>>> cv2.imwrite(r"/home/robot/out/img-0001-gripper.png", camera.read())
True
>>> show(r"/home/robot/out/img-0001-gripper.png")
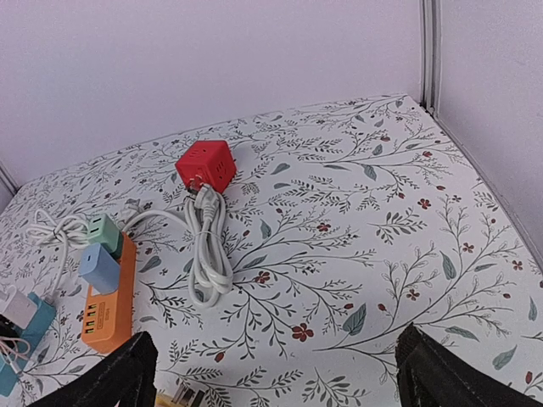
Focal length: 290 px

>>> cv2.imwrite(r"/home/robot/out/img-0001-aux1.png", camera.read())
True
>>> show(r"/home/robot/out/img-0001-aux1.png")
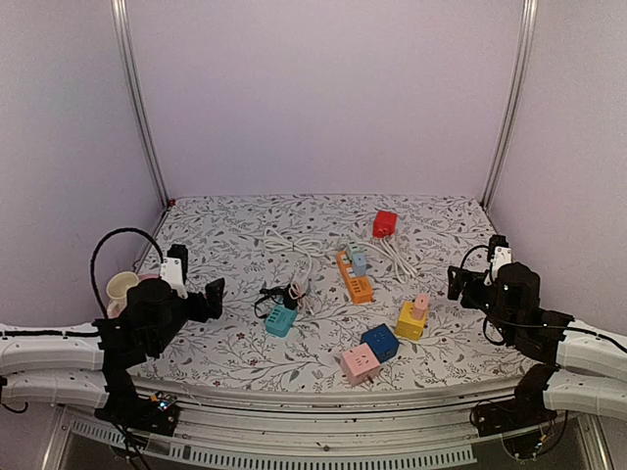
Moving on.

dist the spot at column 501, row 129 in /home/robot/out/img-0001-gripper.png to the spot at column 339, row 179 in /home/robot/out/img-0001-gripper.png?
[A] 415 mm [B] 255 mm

[B] 255 mm

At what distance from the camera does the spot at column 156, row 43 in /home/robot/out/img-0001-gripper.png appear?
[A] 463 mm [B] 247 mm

[A] 463 mm

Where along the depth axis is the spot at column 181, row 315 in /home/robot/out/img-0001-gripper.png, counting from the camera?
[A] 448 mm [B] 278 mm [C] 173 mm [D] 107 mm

[B] 278 mm

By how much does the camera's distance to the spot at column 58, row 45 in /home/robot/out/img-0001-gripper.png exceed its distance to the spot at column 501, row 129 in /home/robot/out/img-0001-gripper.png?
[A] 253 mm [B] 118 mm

[B] 118 mm

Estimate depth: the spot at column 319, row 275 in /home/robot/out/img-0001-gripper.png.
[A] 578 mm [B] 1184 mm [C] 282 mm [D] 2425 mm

[C] 282 mm

